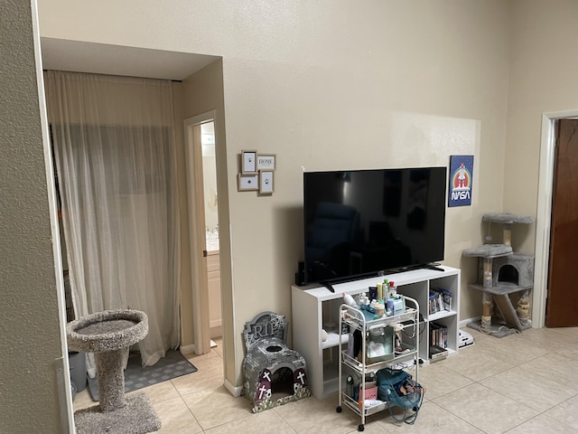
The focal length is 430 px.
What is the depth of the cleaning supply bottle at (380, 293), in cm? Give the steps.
Endpoints: (379, 282), (380, 301)
True span ~ 12.1 cm
Span in the image = sqrt((380 - 379)**2 + (301 - 282)**2) = 19 px
Distance from the camera = focal length * true span / span in the image = 430 * 12.1 / 19 = 273.8 cm
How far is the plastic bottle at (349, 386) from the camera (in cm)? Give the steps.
Endpoints: (349, 375), (349, 397)
True span ~ 14.0 cm
Span in the image = 397 - 375 = 22 px
Distance from the camera = focal length * true span / span in the image = 430 * 14.0 / 22 = 273.6 cm
